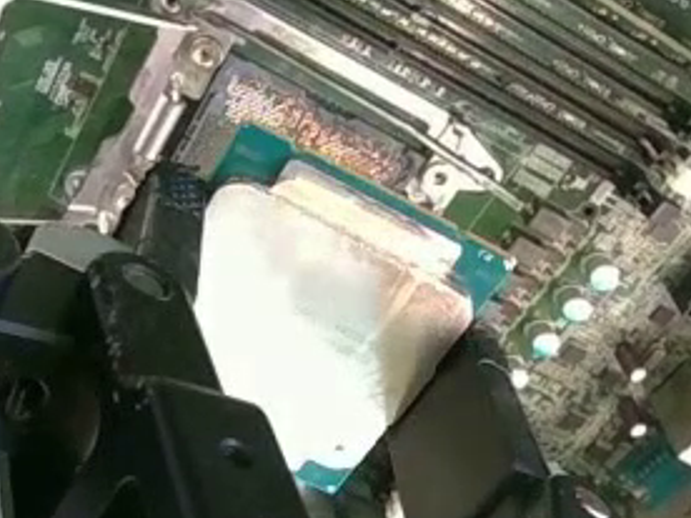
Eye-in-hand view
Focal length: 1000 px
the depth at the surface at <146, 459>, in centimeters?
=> Somewhere near 8.3 centimeters.
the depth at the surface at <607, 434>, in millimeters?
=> That's 326 millimeters.
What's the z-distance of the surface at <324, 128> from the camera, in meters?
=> It's roughly 0.263 meters from the lens.
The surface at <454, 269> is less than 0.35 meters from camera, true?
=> Yes.
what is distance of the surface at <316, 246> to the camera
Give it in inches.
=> The camera is 5.5 inches from the surface at <316, 246>.
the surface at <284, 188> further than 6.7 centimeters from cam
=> Yes.
